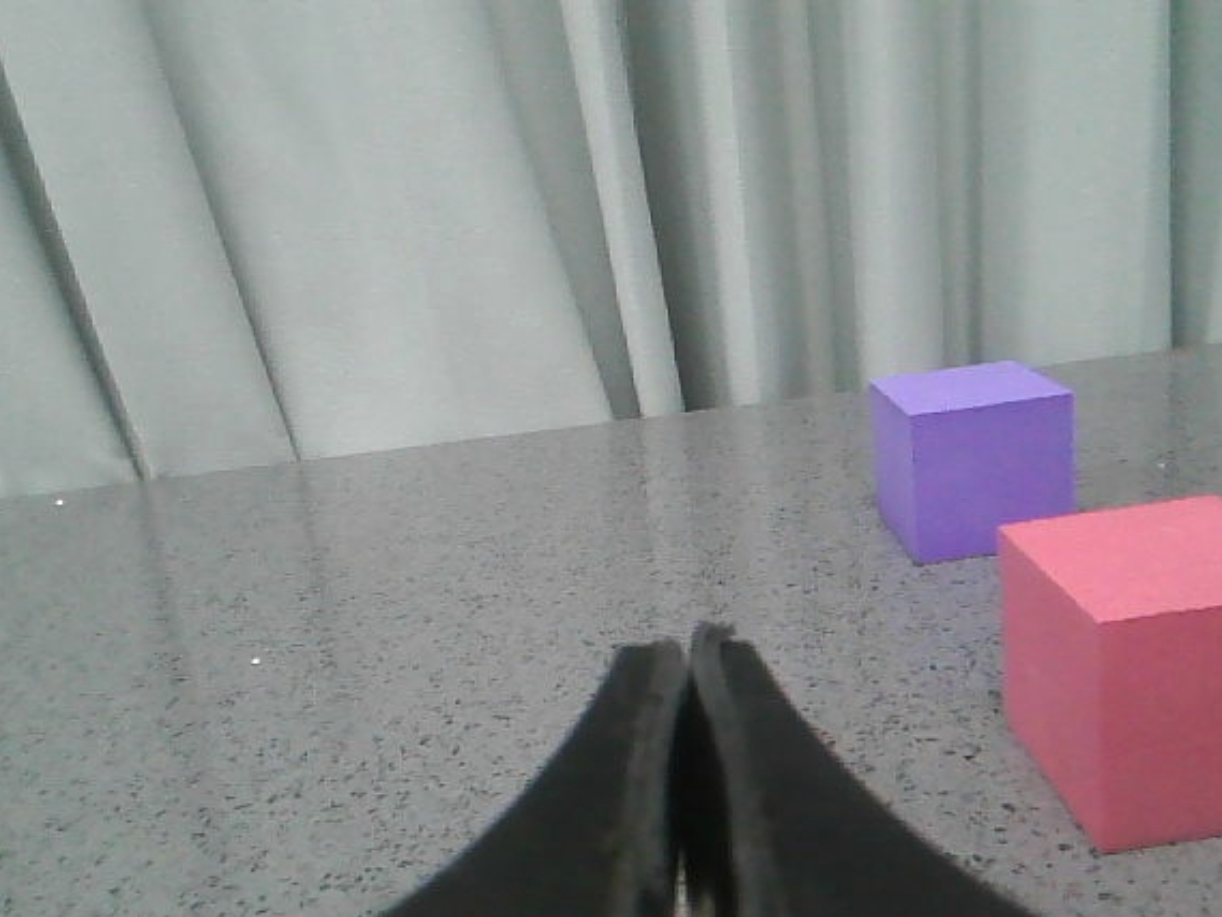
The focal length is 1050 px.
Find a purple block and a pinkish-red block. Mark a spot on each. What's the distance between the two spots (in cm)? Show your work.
Purple block: pixel (973, 439), depth ≈ 38.4 cm
Pinkish-red block: pixel (1184, 643), depth ≈ 22.6 cm
Offset in the image plane ≈ 4.8 cm
Depth offset = 38.4 - 22.6 = 15.8 cm
Total distance = √(offset in the image plane² + depth offset²) = √(4.8² + 15.8²) = 16.5 cm
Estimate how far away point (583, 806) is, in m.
0.08
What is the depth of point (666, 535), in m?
0.46
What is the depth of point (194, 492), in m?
0.61
